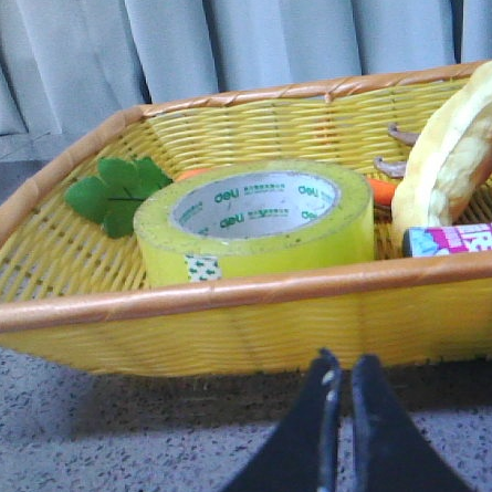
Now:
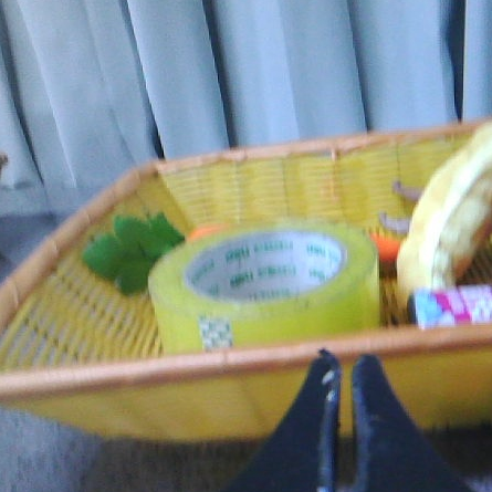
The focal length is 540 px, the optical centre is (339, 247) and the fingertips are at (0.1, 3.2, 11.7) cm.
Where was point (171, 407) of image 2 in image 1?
[158, 341]
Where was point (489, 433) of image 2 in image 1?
[483, 366]
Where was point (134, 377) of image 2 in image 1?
[116, 308]
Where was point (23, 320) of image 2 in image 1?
[4, 259]
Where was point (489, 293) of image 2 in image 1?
[486, 230]
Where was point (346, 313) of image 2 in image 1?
[338, 249]
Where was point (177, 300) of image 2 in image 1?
[164, 239]
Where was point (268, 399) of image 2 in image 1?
[258, 332]
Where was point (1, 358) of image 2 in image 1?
out of view
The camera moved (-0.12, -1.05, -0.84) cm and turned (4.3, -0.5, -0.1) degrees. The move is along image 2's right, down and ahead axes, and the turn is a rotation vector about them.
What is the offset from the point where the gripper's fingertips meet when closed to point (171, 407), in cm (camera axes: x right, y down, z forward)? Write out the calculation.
Same point in image 1: (158, 341)
Lens distortion: small
Corrected for the turn = (158, 341) rotated by (-4.3, 0.5, 0.1) degrees = (160, 383)
Disparity in y = 383 - 407 = -24 px
Pixels from centre = 383 - 247 = 136 px
Depth = (focal length * move down - pixels from centre * move ahead) / disparity = (540 * (-1.05) - 136 * (-0.84)) / (-24) = (-567 - (-114.24)) / (-24) = -452.76 / (-24) = 18.9 cm
Right of the camera = (x - centre x) * depth / focal length = (171 - 339) * 18.9 / 540 = -5.9 cm
Down from the camera = (y - centre y) * depth / focal length = (407 - 247) * 18.9 / 540 = 5.6 cm
Offset = (right, down, depth) - fingertips = (-5.9, 5.6, 18.9) - (0.1, 3.2, 11.7) = (-6.0, 2.4, 7.2) cm
Between the fingers? no
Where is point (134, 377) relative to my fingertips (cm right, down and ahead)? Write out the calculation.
Same point in image 1: (116, 308)
Lens distortion: small
Corrected for the turn = (116, 308) rotated by (-4.3, 0.5, 0.1) degrees = (119, 349)
Disparity in y = 349 - 377 = -28 px
Pixels from centre = 349 - 247 = 102 px
Depth = (focal length * move down - pixels from centre * move ahead) / disparity = (540 * (-1.05) - 102 * (-0.84)) / (-28) = (-567 - (-85.68)) / (-28) = -481.32 / (-28) = 17.2 cm
Right of the camera = (x - centre x) * depth / focal length = (134 - 339) * 17.2 / 540 = -6.5 cm
Down from the camera = (y - centre y) * depth / focal length = (377 - 247) * 17.2 / 540 = 4.1 cm
Offset = (right, down, depth) - fingertips = (-6.5, 4.1, 17.2) - (0.1, 3.2, 11.7) = (-6.6, 0.9, 5.5) cm
Between the fingers? no
